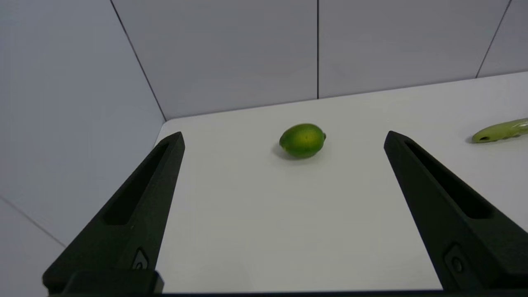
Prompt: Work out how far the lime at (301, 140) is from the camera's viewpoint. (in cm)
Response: 49.6 cm

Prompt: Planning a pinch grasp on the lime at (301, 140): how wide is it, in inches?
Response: 2.9 in

